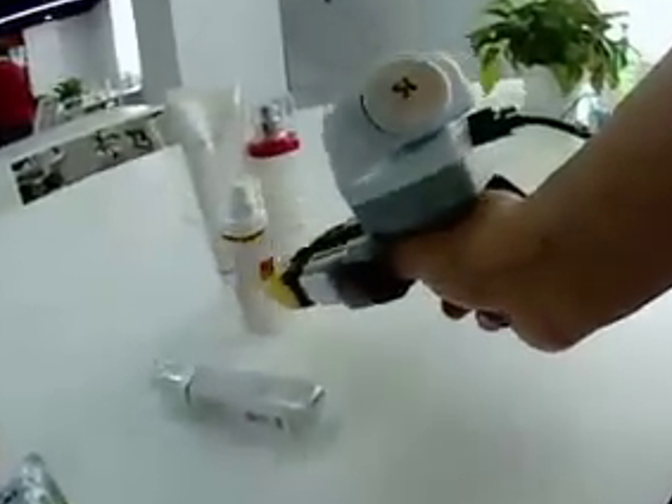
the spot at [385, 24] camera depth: 3037mm
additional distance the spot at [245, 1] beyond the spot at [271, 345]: 2314mm
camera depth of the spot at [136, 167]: 1027mm
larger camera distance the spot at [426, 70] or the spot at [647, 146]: the spot at [426, 70]
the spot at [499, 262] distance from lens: 209mm
